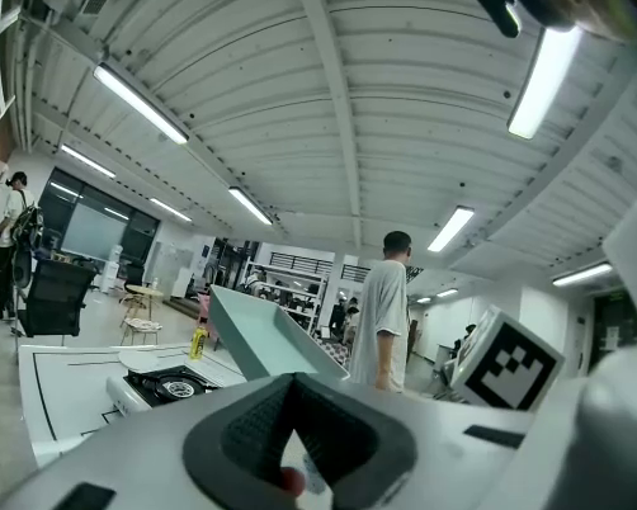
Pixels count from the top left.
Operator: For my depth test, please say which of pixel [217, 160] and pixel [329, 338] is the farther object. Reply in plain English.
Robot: Pixel [329, 338], it's more distant.
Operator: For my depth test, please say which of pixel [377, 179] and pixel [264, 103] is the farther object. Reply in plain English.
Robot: Pixel [377, 179], it's more distant.
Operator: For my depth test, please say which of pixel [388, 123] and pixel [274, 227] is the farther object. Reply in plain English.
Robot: Pixel [274, 227], it's more distant.
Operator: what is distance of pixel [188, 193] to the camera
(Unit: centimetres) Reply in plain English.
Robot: The depth is 366 cm.
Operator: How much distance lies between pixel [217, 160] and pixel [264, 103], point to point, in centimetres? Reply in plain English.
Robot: Looks like 129 cm.
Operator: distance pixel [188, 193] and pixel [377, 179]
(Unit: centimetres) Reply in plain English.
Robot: About 386 cm, straight-line.
